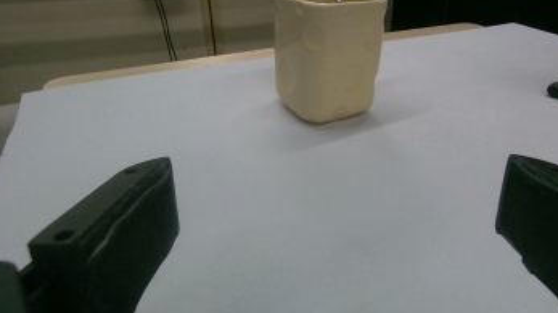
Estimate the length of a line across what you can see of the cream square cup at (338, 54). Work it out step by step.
Physical size ~ 9.5 cm
Edge pixels: (275, 54), (380, 54)
Apparent size = 380 - 275 = 105 px
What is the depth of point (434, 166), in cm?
27.9
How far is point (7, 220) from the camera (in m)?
0.221
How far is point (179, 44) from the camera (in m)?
1.438
